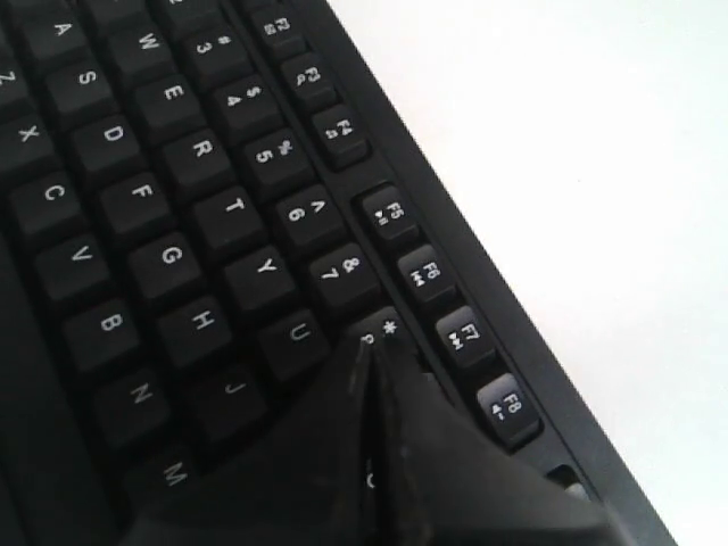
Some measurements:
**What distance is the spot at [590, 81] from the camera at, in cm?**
Looks like 20.7 cm.

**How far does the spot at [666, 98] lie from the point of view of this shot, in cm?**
The spot at [666, 98] sits about 20.8 cm away.

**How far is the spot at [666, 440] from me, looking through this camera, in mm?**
I'd say 163 mm.

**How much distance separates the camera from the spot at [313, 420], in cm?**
I'd say 8.1 cm.

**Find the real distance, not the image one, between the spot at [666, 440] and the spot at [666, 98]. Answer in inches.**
4.8 in or so.

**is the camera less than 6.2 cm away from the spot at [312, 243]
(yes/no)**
no

